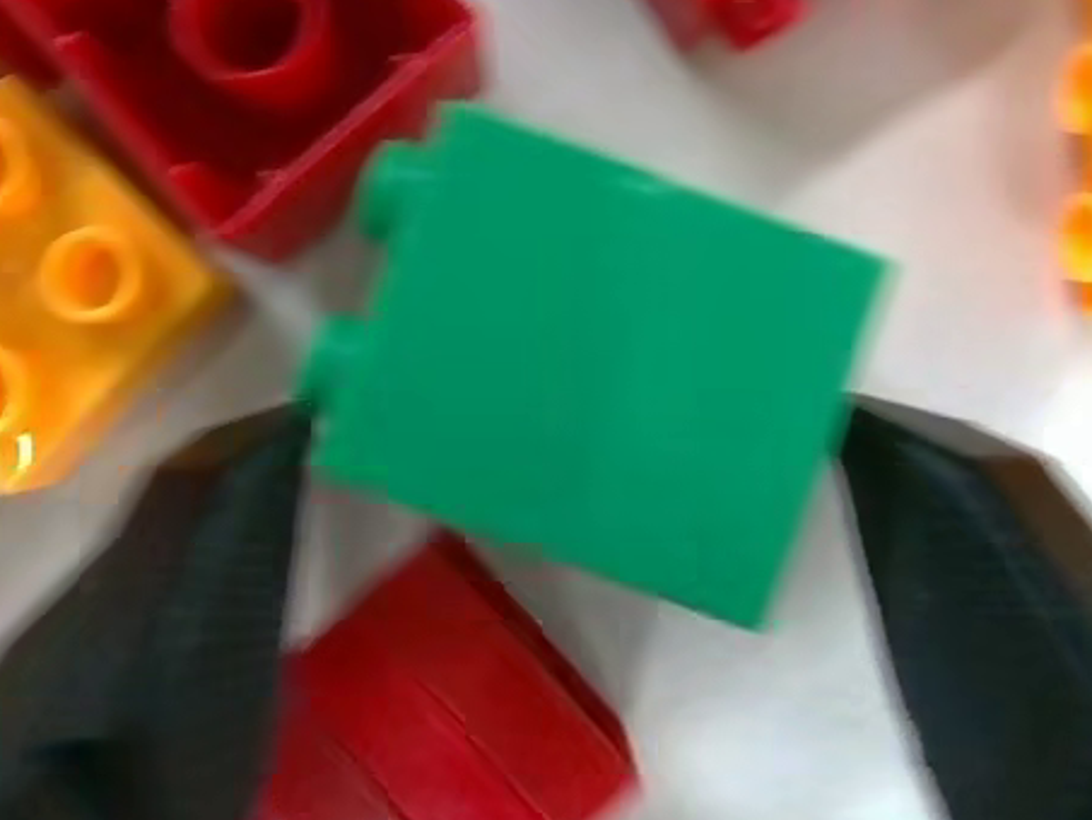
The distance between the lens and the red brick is 9cm.
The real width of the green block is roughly 4cm.
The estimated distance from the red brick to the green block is 5cm.
